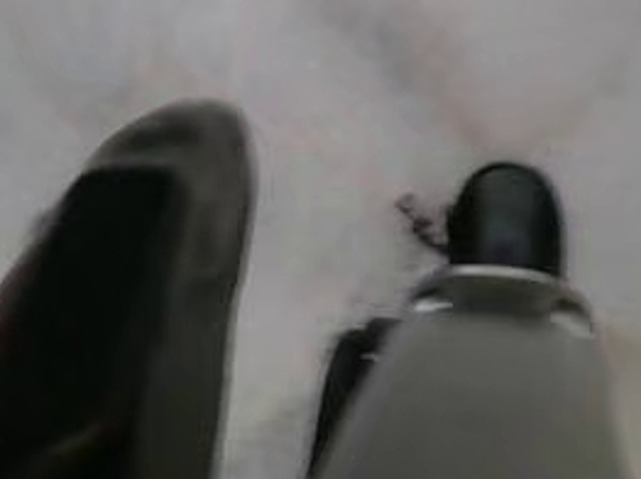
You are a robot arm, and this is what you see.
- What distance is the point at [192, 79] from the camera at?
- 662mm
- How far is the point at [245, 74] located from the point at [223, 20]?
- 39mm
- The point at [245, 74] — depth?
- 653mm
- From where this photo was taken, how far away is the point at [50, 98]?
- 687mm
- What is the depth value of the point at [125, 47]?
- 668mm
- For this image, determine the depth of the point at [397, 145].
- 638mm
